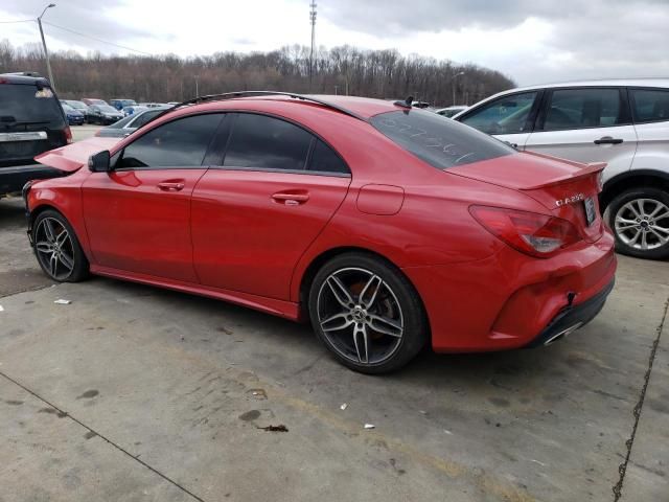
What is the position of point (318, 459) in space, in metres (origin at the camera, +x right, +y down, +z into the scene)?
(-0.07, 0.92, 2.40)

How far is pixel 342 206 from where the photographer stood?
2.94 meters

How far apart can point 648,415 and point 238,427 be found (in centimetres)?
204

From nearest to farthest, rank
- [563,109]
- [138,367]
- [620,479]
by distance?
[620,479] < [138,367] < [563,109]

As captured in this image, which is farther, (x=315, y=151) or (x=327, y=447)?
(x=315, y=151)

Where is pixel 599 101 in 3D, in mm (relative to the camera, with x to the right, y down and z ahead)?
(2755, -1549, 5641)

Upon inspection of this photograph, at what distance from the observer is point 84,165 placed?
4527 mm

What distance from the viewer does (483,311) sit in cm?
263

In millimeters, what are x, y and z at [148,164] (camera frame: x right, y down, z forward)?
(-1358, -631, 3971)

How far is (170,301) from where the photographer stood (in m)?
4.26

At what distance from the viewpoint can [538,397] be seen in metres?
2.88

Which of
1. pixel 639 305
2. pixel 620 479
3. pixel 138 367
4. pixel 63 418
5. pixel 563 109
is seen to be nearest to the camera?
pixel 620 479

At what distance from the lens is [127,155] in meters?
4.12

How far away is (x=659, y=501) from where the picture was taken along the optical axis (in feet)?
7.06

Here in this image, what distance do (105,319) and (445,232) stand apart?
2612 mm

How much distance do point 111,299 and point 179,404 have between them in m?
1.82

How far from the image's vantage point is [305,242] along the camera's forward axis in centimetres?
310

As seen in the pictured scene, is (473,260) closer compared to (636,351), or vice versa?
(473,260)

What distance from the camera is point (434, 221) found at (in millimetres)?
2678

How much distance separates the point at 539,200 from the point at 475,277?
1.64 ft

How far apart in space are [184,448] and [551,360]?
7.12 ft

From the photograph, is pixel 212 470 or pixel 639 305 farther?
pixel 639 305

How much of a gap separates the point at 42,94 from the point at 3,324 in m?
4.61
